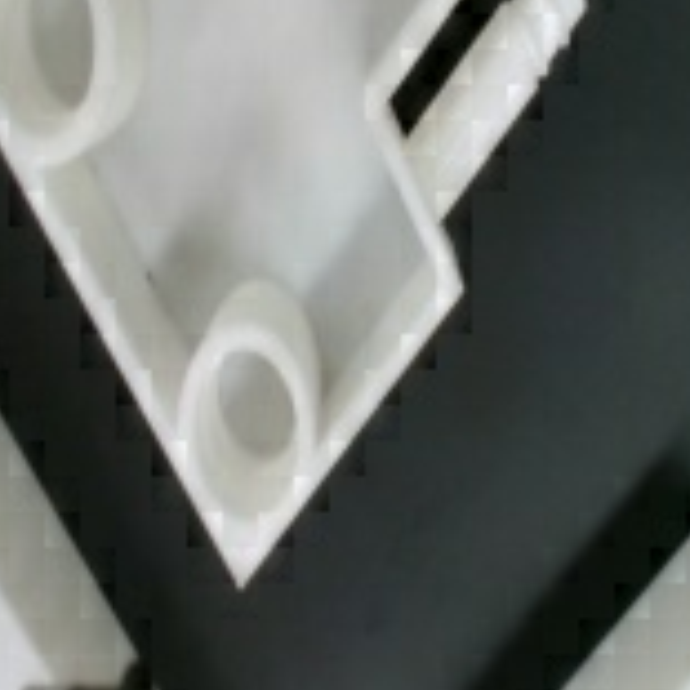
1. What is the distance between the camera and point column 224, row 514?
17.6 cm
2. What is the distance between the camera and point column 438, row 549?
20.8 cm
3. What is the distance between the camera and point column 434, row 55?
18.5 cm
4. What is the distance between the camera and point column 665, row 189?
18.8 cm
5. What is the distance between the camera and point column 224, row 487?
18.3 cm
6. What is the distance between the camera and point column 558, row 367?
19.7 cm
